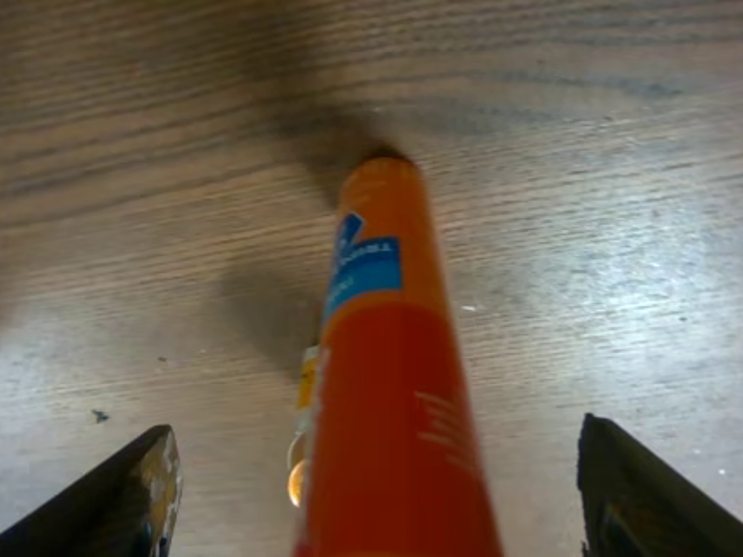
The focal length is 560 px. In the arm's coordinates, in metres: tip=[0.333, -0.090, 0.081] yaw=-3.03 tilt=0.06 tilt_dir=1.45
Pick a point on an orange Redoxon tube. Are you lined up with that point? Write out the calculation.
Orange Redoxon tube: at (383, 341)
Where the gripper would land: (363, 225)
Error right in the picture ≈ 0.004 m
Error up in the picture ≈ 0.020 m, after correcting for the viewing angle (in raw pixels, the point is below the landing spot)
Picture right, in the arm's axes = (cos(yaw), sin(yaw)) = (cos(-3.03), sin(-3.03)) = (-0.994, -0.111)
Picture up, in the arm's axes = (-sin(yaw), cos(yaw)) = (0.111, -0.994)
Move = error right × picture right + error up × picture up = 0.004 × (-0.994, -0.111) + 0.020 × (0.111, -0.994) = (-0.002, -0.020) m
Target = tip + move = (0.333, -0.090) + (-0.002, -0.020) = (0.331, -0.110) m
Distance to move = √((-0.002)² + (-0.020)²) = 0.02010 m
Lined up (within 0.02 m)? 0.02010 ≥ 0.02, so no
